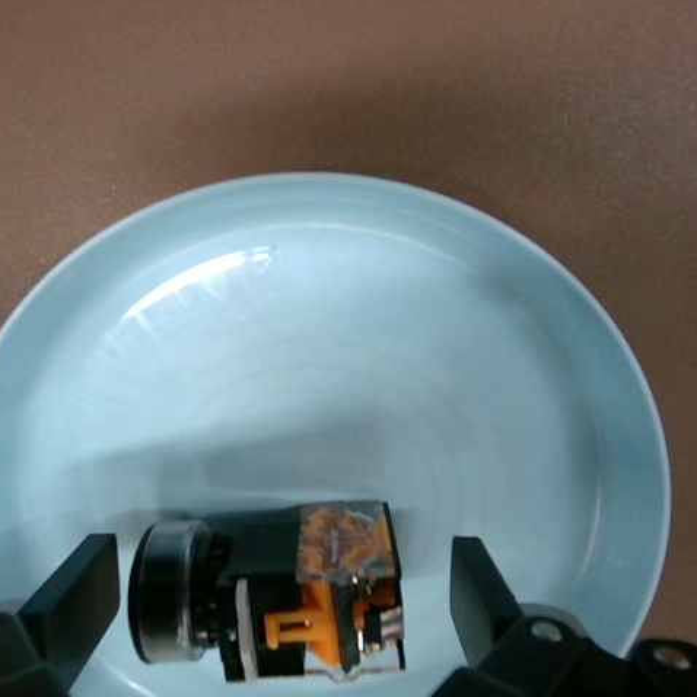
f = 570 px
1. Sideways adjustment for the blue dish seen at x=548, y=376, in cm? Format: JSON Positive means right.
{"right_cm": 7.1}
